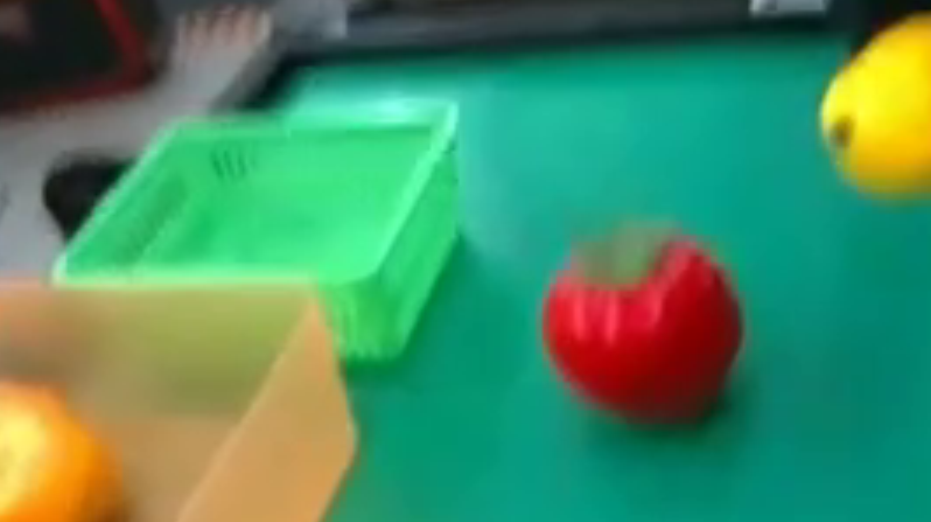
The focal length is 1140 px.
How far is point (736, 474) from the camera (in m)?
0.394
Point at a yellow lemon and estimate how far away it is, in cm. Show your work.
Pixel: (901, 106)
Edges: (900, 21), (909, 199)
Apparent span = √((909 − 900)² + (199 − 21)²) = 178 px
Physical span ≈ 4.8 cm
Distance = focal length × physical span ÷ apparent span = 1140 × 4.8 ÷ 178 = 30.7 cm
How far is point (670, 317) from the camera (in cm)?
37.7
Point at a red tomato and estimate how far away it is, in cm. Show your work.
Pixel: (638, 310)
Edges: (544, 324), (740, 324)
Apparent span = 740 − 544 = 196 px
Physical span ≈ 6.7 cm
Distance = focal length × physical span ÷ apparent span = 1140 × 6.7 ÷ 196 = 39.0 cm
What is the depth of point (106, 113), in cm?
260.9
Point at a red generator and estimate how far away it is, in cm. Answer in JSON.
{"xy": [22, 1], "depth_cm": 247.3}
